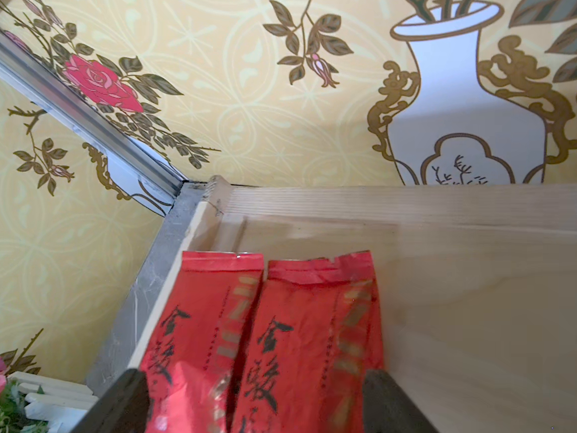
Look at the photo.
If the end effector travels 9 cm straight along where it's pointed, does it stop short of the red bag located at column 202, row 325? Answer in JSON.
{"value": false}
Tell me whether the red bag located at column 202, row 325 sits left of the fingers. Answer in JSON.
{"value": true}
